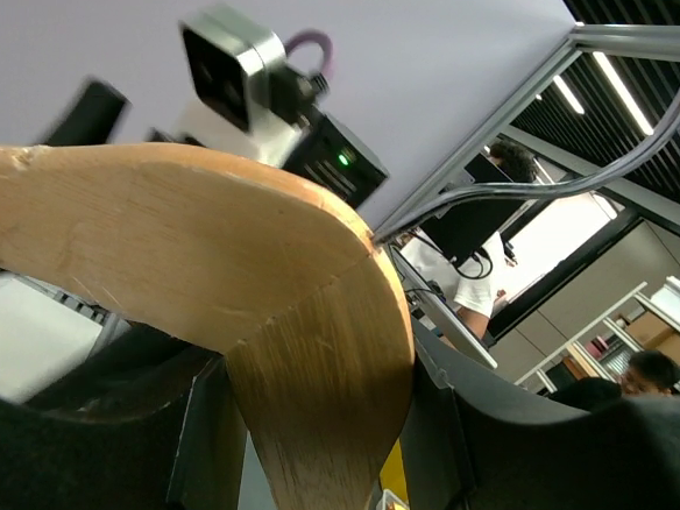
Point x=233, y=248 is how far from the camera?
9.1 cm
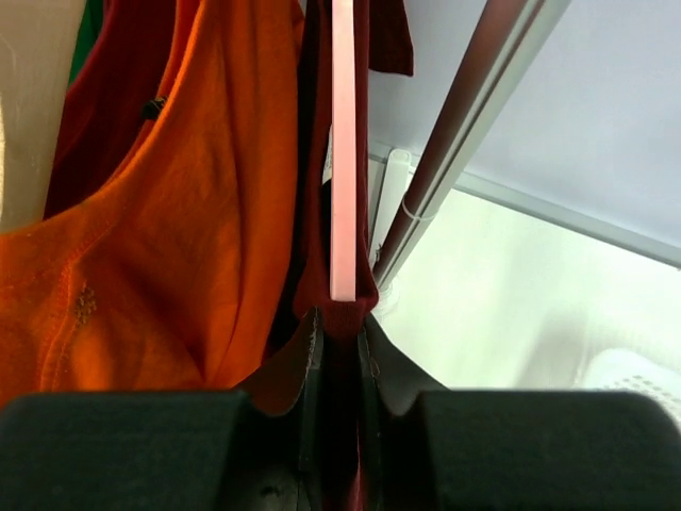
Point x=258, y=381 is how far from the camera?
8.2 cm
